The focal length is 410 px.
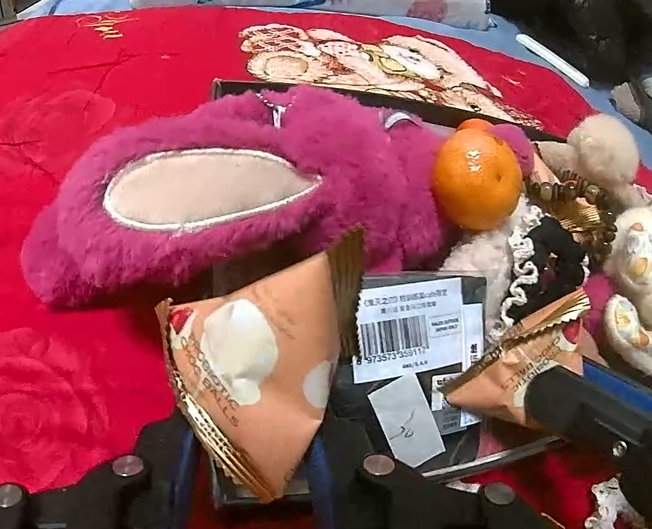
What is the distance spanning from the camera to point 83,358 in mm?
134

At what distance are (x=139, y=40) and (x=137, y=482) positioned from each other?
15.70 inches

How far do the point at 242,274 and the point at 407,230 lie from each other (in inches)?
2.81

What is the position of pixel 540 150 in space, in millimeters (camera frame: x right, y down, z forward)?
(168, -87, 272)

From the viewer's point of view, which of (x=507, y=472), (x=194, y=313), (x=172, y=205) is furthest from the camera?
(x=507, y=472)

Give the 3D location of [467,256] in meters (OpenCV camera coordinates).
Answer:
(0.057, -0.003, 0.157)

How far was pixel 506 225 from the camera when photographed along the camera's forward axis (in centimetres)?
16.0

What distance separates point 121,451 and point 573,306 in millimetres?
163

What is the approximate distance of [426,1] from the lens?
55.6 cm

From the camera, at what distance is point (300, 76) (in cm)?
32.0

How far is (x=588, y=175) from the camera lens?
0.251 meters

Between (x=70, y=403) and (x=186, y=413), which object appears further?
(x=70, y=403)

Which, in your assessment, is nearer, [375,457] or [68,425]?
[375,457]

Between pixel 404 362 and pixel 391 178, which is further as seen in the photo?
pixel 391 178

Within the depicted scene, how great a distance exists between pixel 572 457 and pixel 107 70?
41.8 centimetres

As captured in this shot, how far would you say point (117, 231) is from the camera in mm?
102

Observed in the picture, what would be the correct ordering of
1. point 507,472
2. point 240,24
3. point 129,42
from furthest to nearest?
1. point 240,24
2. point 129,42
3. point 507,472

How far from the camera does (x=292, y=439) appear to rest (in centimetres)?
8.7

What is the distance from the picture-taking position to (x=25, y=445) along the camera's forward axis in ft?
0.351

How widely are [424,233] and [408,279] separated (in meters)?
0.041

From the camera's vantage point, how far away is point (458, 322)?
0.439ft

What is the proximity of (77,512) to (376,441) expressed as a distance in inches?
3.72

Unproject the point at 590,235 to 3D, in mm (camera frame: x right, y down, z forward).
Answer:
(154, -18, 197)
